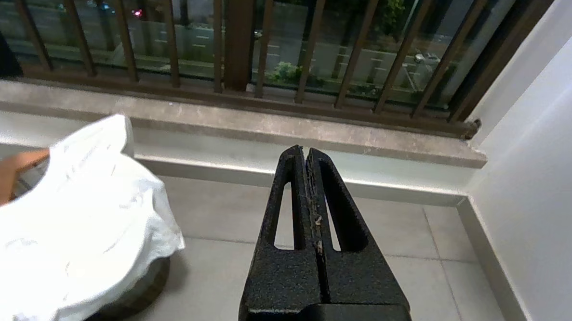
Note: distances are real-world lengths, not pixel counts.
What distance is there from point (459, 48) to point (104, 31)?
1033 millimetres

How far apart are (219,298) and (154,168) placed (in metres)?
0.516

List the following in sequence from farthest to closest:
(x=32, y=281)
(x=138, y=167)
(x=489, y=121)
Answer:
1. (x=489, y=121)
2. (x=138, y=167)
3. (x=32, y=281)

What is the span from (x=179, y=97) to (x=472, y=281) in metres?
1.136

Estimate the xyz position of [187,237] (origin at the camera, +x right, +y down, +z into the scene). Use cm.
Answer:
(-31.7, 24.8, 98.9)

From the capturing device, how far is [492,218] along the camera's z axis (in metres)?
1.072

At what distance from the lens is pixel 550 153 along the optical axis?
0.894m

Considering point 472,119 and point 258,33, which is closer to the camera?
point 258,33

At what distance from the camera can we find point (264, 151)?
3.490 feet

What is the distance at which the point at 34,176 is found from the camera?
2.259 feet

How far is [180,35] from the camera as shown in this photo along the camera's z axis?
90.4cm

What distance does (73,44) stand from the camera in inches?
35.87

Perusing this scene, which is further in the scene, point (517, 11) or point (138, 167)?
point (517, 11)

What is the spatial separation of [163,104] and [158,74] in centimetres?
10.0

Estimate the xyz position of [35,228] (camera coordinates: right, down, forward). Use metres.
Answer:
(-0.490, 0.134, 0.589)

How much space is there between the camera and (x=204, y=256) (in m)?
0.955

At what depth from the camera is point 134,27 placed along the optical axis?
877 millimetres
